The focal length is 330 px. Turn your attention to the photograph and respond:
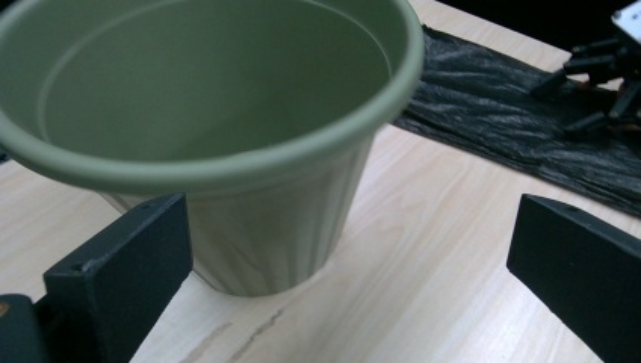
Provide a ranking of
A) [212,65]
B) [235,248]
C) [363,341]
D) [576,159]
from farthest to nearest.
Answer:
[576,159] → [212,65] → [363,341] → [235,248]

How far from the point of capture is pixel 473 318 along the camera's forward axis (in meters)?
0.272

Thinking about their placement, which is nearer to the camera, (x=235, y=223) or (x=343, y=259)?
(x=235, y=223)

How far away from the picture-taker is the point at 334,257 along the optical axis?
0.301 m

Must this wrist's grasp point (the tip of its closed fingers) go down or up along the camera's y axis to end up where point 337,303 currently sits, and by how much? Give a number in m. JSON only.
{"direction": "down", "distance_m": 0.095}

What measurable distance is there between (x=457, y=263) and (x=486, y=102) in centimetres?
24.4

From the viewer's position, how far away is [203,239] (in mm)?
176

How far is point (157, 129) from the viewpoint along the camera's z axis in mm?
281

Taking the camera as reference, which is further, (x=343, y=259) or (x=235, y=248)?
(x=343, y=259)

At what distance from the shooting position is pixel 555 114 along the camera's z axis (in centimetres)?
42.2

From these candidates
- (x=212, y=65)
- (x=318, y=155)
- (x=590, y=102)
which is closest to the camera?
(x=318, y=155)

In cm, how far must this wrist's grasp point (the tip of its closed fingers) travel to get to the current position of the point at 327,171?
4.5

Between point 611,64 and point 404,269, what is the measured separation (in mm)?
361

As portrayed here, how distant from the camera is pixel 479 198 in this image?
0.344 m

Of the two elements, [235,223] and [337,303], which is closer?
[235,223]

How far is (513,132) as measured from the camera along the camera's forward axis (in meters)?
0.403

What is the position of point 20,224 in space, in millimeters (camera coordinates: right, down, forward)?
(-295, 42, 320)

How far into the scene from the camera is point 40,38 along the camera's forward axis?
7.51 inches

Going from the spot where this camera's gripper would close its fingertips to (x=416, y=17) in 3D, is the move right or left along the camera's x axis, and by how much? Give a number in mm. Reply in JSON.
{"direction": "right", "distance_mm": 46}

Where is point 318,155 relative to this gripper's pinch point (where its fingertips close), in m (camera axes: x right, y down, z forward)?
(-0.011, -0.018, 0.020)

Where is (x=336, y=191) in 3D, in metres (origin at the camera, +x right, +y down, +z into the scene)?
(0.009, 0.005, 0.184)

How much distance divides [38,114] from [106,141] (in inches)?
2.12

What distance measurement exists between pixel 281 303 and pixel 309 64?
203mm

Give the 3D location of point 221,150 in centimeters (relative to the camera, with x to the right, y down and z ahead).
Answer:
(-10.1, -3.2, 33.3)

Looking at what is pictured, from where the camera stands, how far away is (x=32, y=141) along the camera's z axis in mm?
130

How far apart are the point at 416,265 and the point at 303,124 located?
16.8 centimetres

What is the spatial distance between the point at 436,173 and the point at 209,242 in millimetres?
267
